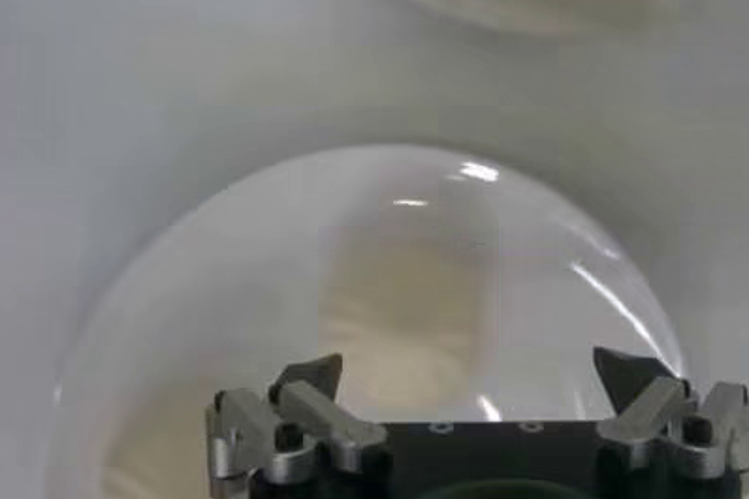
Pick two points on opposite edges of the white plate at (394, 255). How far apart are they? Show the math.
True size ≈ 26.9 cm
Edge pixels: (55, 430), (601, 231)
Apparent size = √((601 - 55)² + (430 - 231)²) = 581 px
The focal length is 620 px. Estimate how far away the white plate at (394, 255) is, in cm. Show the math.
Distance from the camera = focal length × true size / apparent size = 620 × 26.9 / 581 = 28.7 cm
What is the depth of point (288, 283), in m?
0.300
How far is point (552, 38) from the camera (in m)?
0.334
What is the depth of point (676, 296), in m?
0.340
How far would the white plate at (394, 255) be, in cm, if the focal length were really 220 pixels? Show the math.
Distance from the camera = focal length × true size / apparent size = 220 × 26.9 / 581 = 10.2 cm
